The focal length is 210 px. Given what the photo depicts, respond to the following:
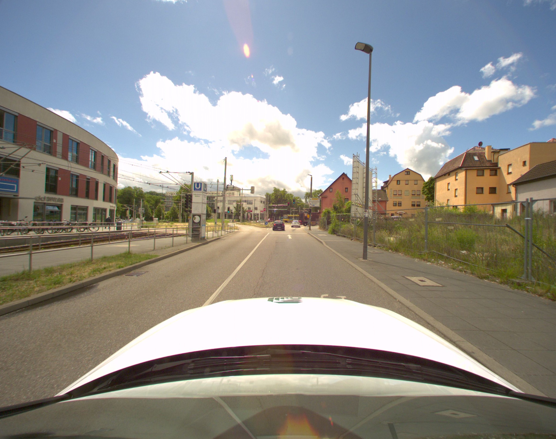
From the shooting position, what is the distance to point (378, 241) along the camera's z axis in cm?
1166

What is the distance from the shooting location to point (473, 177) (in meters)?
36.7

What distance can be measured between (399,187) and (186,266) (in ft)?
213

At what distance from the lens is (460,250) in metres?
7.75

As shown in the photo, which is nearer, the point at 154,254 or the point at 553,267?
the point at 553,267

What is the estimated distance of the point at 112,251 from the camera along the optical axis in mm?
8376

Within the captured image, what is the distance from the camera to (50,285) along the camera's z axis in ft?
14.2

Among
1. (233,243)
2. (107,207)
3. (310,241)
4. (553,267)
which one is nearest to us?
(553,267)

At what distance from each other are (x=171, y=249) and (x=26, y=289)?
18.0 ft

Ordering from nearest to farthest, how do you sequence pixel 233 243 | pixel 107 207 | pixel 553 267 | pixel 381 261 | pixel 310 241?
pixel 553 267
pixel 381 261
pixel 233 243
pixel 310 241
pixel 107 207

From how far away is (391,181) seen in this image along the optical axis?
59.9 m

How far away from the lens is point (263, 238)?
1604cm

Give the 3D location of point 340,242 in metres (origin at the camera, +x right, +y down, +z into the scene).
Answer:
(3.69, 1.52, 13.18)

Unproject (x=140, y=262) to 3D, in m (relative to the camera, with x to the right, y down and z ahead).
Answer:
(-4.62, 1.41, 6.81)

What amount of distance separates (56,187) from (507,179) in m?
63.0

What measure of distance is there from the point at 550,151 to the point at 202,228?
1884 inches

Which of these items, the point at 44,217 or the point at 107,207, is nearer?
the point at 44,217

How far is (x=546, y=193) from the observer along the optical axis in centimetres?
1595

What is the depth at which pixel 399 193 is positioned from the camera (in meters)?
59.6

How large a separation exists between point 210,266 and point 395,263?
6.18 metres

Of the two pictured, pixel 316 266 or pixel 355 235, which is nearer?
pixel 316 266

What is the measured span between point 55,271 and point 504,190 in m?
52.5

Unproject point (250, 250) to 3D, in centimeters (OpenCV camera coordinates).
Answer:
(-150, 156, 1008)
